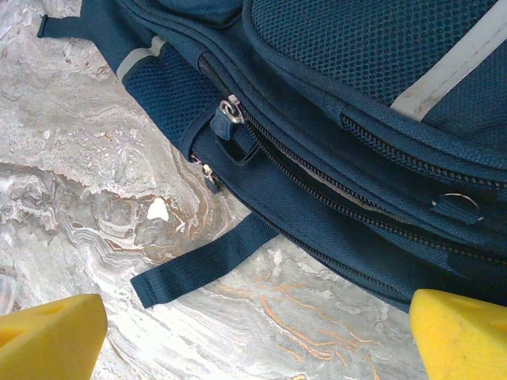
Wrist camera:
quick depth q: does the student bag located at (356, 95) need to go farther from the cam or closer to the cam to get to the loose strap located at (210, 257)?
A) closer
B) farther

B

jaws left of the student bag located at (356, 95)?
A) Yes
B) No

A

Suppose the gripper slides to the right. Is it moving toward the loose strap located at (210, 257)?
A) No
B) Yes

A

